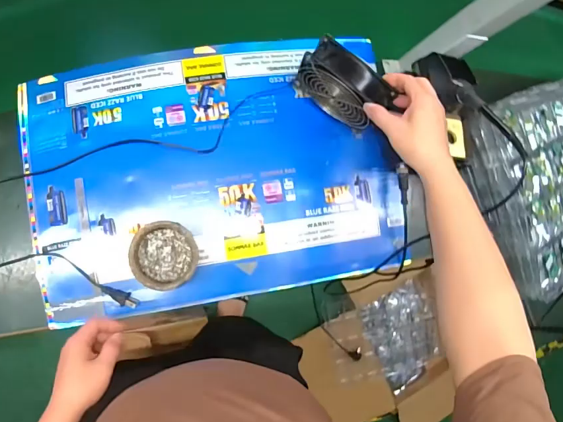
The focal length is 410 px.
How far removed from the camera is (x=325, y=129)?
0.612 m

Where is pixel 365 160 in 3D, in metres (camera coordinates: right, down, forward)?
(0.130, -0.081, 0.629)

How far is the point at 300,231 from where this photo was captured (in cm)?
59.1

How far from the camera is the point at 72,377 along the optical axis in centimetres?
36.6

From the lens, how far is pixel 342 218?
1.996ft

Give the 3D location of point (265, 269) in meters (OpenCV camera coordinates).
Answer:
(-0.023, 0.084, 0.582)

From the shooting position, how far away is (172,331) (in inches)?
39.59

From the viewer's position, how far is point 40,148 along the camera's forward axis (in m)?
0.511

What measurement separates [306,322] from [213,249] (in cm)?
74.1

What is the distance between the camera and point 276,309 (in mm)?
1205

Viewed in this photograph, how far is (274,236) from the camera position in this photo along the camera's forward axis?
58.1 cm

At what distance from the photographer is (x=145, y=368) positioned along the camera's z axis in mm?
430

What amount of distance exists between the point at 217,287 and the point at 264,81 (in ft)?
1.019

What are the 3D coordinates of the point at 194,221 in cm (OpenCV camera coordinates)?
(-12.0, 1.4, 56.1)
